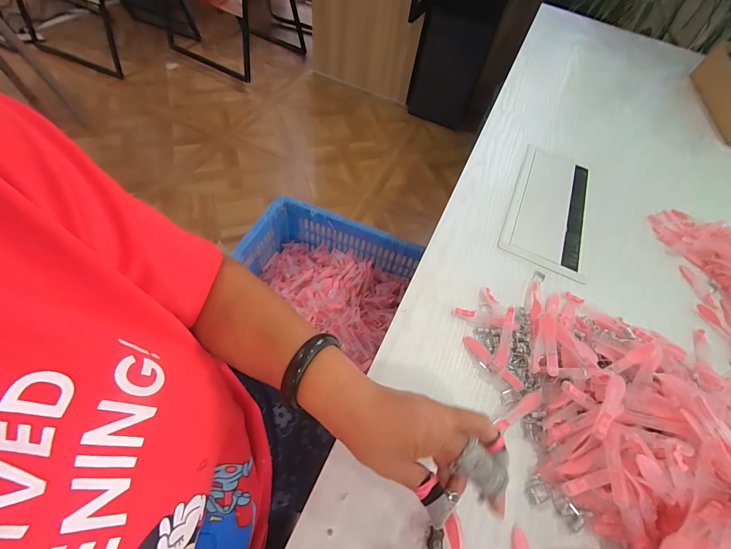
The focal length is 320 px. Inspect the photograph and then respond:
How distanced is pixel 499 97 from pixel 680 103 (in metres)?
0.547

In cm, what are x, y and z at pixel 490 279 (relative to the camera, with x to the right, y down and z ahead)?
(17.5, 0.7, 45.0)

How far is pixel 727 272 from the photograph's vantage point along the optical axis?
1.658 ft

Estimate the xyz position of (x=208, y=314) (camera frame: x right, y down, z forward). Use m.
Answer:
(-0.143, 0.036, 0.293)

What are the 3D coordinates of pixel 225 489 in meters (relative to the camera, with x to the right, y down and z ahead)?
(-0.132, 0.203, 0.304)

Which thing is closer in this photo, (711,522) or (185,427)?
(185,427)

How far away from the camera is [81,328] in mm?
177

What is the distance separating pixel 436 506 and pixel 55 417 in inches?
9.47

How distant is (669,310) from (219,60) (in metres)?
2.550

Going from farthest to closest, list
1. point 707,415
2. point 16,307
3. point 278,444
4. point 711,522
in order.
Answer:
point 278,444
point 707,415
point 711,522
point 16,307

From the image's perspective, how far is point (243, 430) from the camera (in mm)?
349

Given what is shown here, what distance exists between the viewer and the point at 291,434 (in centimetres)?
44.2

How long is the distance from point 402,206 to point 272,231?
0.814m

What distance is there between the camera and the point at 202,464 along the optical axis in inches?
9.62

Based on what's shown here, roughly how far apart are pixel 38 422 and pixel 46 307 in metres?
0.056

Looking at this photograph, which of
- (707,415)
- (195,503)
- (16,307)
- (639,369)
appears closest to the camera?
(16,307)

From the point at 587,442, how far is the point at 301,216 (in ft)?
2.659

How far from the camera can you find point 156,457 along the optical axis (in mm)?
208

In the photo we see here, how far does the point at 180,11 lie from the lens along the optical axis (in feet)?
6.550

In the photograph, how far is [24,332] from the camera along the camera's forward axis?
0.505 feet

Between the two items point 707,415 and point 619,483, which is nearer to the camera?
point 619,483

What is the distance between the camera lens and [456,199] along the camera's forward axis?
0.536m

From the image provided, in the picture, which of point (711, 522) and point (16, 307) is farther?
point (711, 522)
